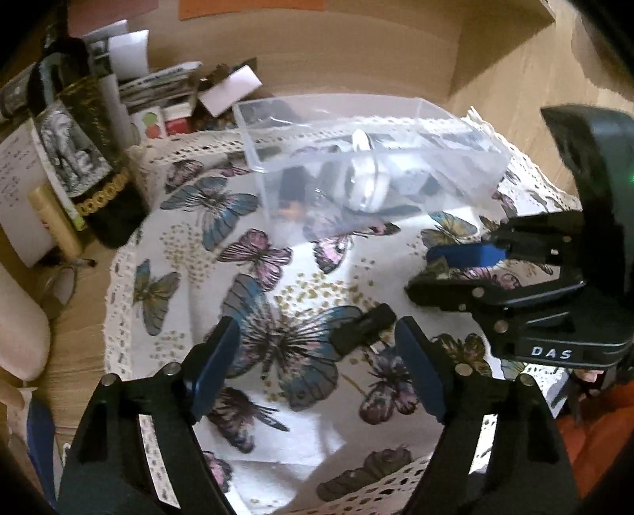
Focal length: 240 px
Which of the black adapter at (363,327) and the spot at (295,434) is at the front, depth-wise?
=> spot at (295,434)
Estimate, in the real 3D scene, the distance from the spot at (523,302) to the black adapter at (363,327). In cm, please.
=> 9.4
closest to cam between the spot at (137,172) and the spot at (355,360)?
=> spot at (355,360)
How far into the scene is the spot at (165,432), counting from the camera? In cm, please.
=> 4.3
Which has the lower depth value, the spot at (523,302) or the spot at (472,295)?
=> spot at (523,302)
